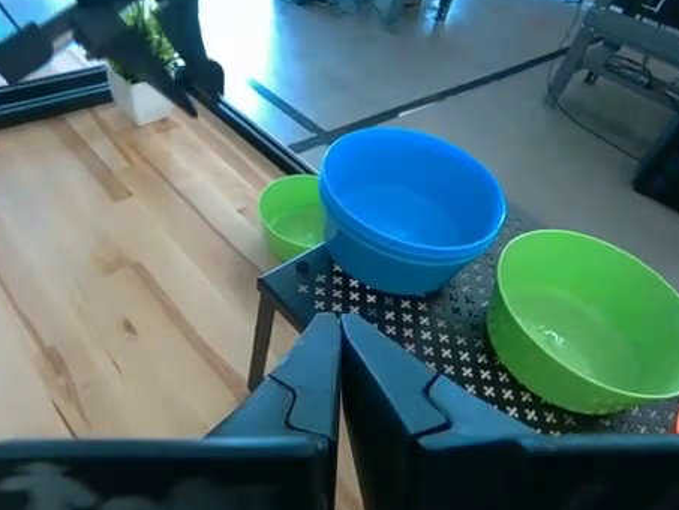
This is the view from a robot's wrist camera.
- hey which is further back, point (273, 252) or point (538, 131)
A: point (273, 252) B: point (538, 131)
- B
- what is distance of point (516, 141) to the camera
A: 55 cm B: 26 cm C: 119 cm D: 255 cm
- D
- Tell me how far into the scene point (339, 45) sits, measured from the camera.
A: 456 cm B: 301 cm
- B
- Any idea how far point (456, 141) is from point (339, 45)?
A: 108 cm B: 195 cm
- A
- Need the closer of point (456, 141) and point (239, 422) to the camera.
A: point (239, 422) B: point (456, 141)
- A
